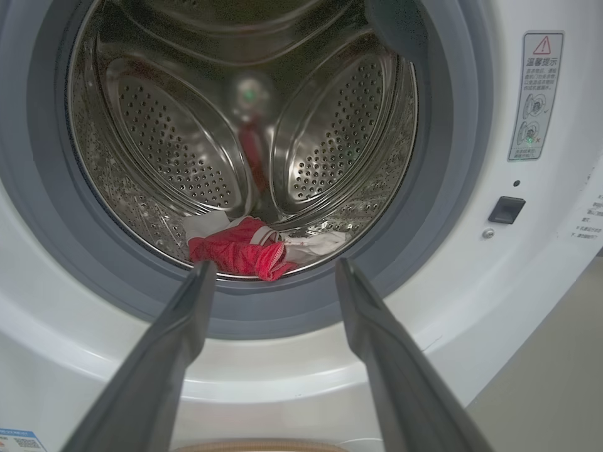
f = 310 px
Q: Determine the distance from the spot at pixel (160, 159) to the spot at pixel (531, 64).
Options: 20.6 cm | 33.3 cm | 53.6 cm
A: 53.6 cm
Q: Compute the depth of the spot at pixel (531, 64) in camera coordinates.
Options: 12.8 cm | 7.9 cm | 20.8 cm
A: 20.8 cm
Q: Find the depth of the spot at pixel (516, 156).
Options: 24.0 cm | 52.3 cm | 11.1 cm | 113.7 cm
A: 24.0 cm
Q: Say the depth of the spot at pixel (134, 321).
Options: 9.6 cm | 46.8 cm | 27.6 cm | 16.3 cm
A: 27.6 cm
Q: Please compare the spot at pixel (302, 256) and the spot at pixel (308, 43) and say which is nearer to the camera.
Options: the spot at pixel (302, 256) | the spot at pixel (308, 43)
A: the spot at pixel (302, 256)
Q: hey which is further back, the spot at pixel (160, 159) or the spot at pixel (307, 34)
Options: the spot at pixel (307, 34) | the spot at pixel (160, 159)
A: the spot at pixel (160, 159)
